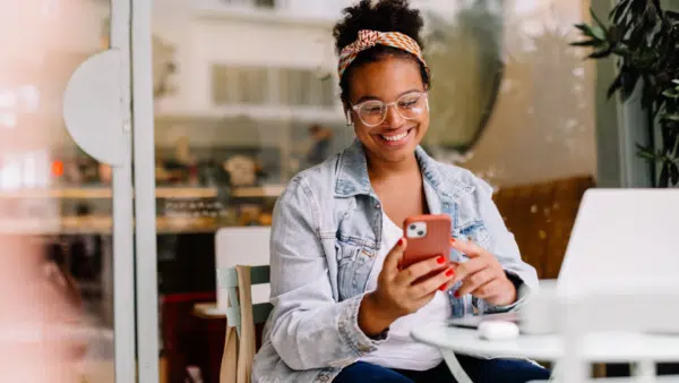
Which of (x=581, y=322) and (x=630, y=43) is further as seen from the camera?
(x=630, y=43)

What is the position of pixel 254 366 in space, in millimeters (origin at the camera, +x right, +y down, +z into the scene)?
(-209, 428, 1941)

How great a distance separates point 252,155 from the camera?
553cm

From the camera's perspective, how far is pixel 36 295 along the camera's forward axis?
9.89 ft

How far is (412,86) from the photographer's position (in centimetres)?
204

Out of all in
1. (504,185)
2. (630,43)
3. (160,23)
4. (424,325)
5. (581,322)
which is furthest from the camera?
(160,23)

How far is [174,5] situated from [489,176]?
244cm

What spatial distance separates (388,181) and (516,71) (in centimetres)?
239

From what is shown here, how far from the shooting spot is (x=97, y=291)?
310 centimetres

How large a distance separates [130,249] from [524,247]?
1794 mm

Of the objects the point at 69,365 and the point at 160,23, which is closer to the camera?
the point at 69,365

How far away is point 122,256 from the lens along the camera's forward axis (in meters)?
2.76

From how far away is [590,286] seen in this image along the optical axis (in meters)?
1.42

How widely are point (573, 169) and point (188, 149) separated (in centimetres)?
256

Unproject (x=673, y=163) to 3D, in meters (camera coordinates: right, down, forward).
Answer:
(1.36, -0.11, 3.22)

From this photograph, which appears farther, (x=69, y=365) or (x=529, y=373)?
(x=69, y=365)

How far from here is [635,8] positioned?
3.27 m

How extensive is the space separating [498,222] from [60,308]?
1834mm

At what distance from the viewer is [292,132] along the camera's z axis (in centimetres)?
556

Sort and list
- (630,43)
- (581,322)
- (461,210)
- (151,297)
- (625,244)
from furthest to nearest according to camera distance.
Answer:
(630,43) > (151,297) > (461,210) > (625,244) > (581,322)

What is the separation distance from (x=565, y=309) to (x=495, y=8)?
3750 millimetres

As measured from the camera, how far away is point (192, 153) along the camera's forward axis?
17.5ft

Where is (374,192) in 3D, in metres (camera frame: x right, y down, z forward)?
(0.09, 0.00, 2.06)
